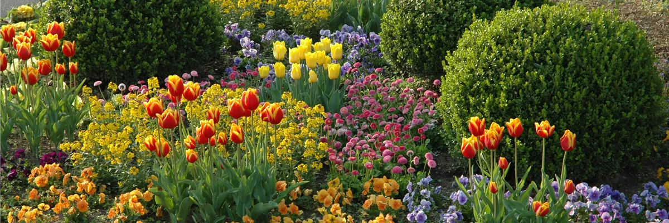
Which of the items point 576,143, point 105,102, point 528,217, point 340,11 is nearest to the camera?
point 528,217

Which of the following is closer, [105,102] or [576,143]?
[576,143]

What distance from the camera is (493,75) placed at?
4.30 meters

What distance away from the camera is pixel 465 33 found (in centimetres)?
486

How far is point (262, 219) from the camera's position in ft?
13.1

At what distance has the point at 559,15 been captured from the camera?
4.41 metres

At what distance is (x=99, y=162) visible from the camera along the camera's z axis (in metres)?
4.54

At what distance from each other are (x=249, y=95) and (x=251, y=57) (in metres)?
3.36

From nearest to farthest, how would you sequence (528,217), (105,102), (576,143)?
(528,217) < (576,143) < (105,102)

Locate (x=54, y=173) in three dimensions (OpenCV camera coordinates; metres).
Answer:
(-1.83, 0.40, 4.36)

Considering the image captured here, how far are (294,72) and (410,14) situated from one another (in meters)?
1.65

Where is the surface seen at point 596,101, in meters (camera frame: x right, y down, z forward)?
(1.61, -0.06, 4.12)

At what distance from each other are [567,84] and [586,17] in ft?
1.97

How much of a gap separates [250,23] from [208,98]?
2.60 meters

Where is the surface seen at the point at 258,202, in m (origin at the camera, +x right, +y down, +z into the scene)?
(-0.44, 0.53, 3.89)

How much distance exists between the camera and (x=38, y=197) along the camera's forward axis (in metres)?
4.29

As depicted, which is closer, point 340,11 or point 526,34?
point 526,34

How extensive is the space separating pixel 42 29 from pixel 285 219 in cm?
357

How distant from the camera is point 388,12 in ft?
21.5

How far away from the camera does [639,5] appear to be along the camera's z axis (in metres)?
8.21

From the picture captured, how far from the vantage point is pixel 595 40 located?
4176mm

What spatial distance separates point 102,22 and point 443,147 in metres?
3.18

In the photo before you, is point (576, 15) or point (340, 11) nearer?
point (576, 15)
